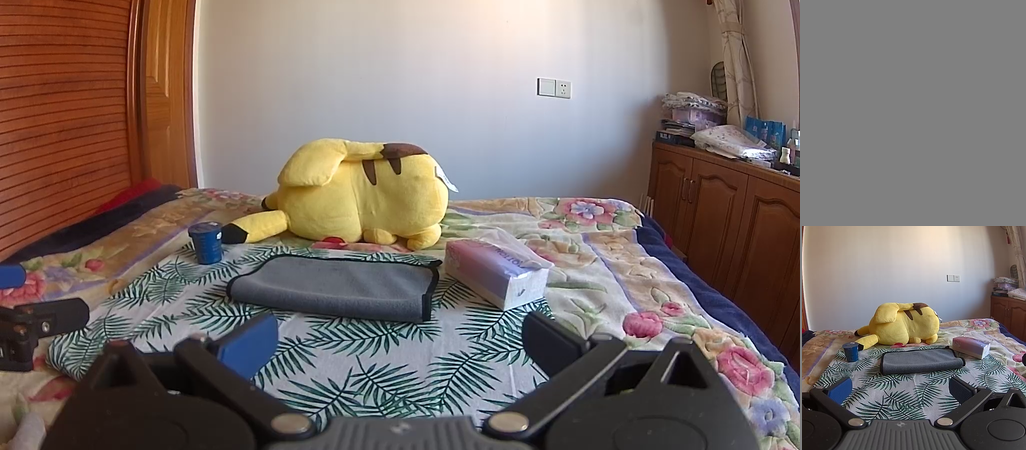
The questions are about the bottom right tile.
Estimate the true distance between the tissue pack near (971, 346) and the yellow plush toy near (904, 329). Answer in a sentence.
The estimated distance from the yellow plush toy near (904, 329) to the tissue pack near (971, 346) is 35.4 cm.
Please work out how wide the yellow plush toy near (904, 329) is. Answer in a sentence.
The breadth of the yellow plush toy near (904, 329) is about 21.4 cm.
What's the span of the yellow plush toy near (904, 329) along its longest direction? Answer in a sentence.
At full length, the yellow plush toy near (904, 329) measures close to 38.7 cm.
Estimate the actual length of the blue cup near (851, 351). Answer in a sentence.
A ruler laid along the blue cup near (851, 351) would read about 7.9 cm.
need distance the palm-leaf cloth near (900, 397) to the blue cup near (851, 351)
Answer in a sentence.
The distance of the palm-leaf cloth near (900, 397) from the blue cup near (851, 351) is about 29.2 cm.
